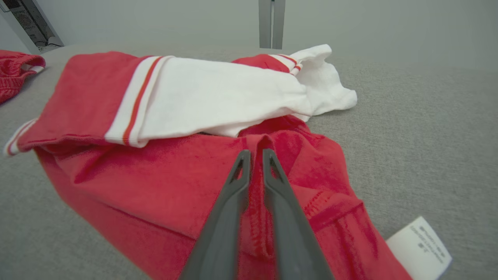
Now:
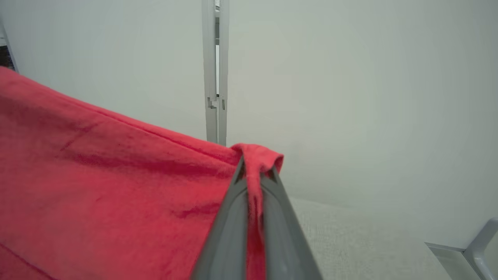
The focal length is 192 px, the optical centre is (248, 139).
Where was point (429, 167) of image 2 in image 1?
out of view
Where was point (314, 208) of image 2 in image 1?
[462, 69]
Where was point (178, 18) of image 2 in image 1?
out of view
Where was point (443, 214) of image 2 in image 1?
out of view
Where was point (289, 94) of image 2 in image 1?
out of view
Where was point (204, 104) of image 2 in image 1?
out of view
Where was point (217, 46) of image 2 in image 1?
out of view
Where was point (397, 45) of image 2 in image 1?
out of view
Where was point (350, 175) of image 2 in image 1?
[458, 59]
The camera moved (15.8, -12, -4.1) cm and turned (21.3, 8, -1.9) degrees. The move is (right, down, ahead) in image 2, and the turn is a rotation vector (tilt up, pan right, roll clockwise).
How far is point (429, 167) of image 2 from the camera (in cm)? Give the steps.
Same point in image 1: out of view, so can't triangulate
Depth ≈ 60.7 cm
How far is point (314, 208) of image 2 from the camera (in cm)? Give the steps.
Same point in image 1: (462, 69)
Lens distortion: too large to triangulate
Depth ≈ 38.1 cm
